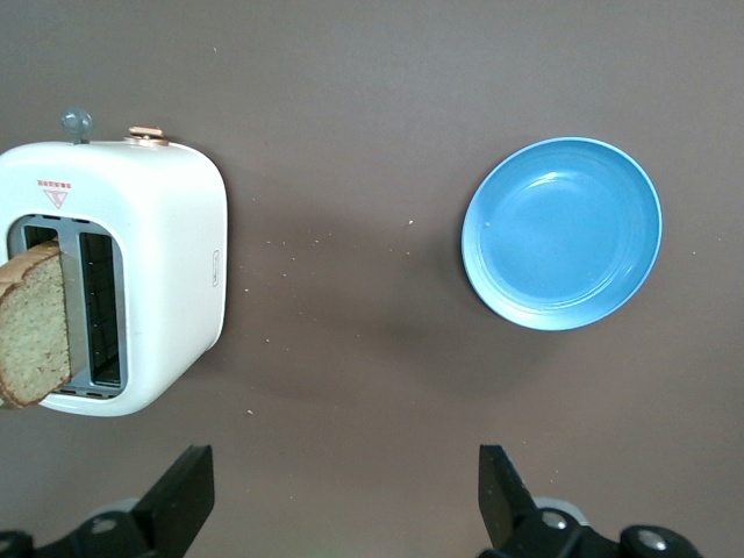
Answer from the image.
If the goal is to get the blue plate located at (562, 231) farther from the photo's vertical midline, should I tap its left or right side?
left
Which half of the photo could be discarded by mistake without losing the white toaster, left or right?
right
